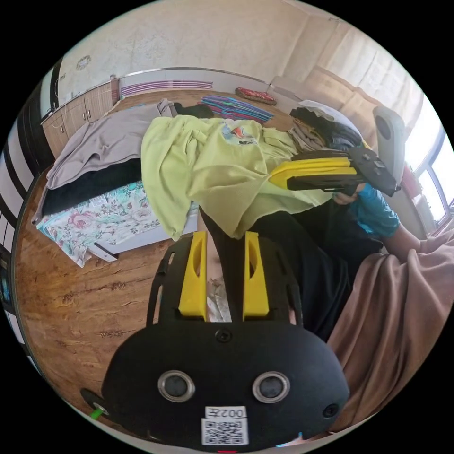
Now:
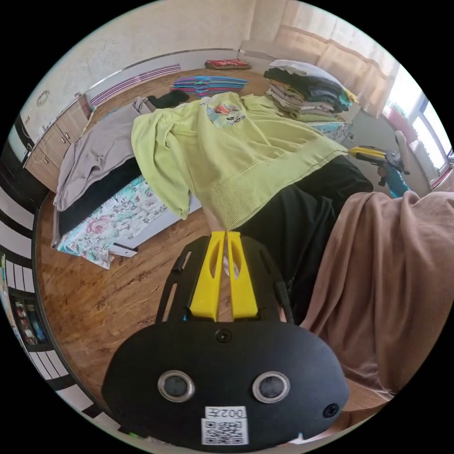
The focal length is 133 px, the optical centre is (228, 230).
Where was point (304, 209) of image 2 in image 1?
[324, 272]
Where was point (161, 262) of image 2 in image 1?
[138, 278]
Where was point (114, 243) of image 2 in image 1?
[95, 243]
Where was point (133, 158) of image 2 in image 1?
[137, 160]
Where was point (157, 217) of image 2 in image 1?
[146, 231]
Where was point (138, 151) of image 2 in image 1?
[147, 154]
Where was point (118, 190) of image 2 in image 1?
[112, 190]
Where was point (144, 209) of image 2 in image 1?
[134, 219]
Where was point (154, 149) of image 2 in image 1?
[164, 157]
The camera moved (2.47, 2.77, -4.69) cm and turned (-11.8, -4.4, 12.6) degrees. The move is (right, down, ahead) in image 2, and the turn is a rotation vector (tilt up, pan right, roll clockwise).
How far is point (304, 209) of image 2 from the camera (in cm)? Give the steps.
Same point in image 1: (324, 272)
Lens distortion: too large to triangulate
Depth ~ 18.4 cm
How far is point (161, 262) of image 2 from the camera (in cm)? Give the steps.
Same point in image 1: (138, 278)
Lens distortion: too large to triangulate
Depth ~ 74.1 cm
